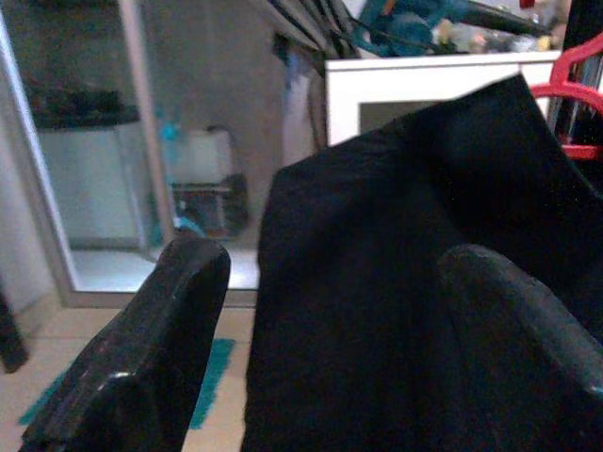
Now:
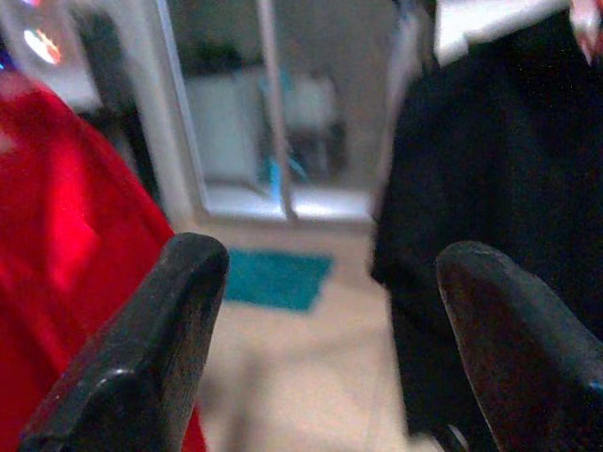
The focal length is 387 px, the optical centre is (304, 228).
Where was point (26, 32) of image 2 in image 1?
out of view
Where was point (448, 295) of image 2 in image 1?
on the gripper
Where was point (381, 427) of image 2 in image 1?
out of view
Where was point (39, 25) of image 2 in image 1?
out of view
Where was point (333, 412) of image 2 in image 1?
out of view
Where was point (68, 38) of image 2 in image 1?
out of view
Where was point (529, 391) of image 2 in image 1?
on the gripper
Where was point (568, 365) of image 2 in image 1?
on the gripper
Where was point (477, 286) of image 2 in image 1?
on the gripper
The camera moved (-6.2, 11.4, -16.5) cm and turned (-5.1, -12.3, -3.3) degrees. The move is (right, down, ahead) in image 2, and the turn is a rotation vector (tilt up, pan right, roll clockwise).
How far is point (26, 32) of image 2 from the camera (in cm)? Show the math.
Match in image 1: out of view, so can't triangulate
Depth ≈ 91.2 cm
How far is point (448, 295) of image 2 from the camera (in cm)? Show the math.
Match in image 1: it moves with the camera, so can't triangulate
Depth ≈ 9.7 cm
